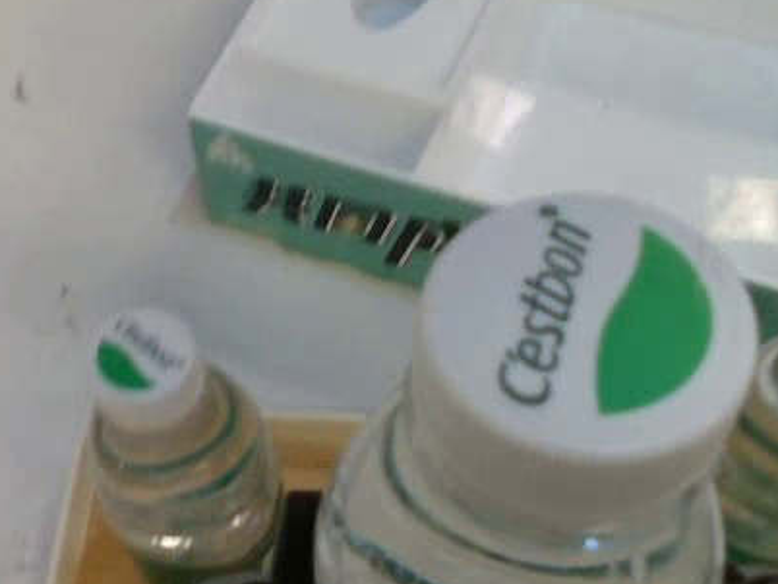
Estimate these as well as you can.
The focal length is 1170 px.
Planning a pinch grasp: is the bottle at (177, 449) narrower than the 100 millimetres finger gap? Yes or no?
Yes
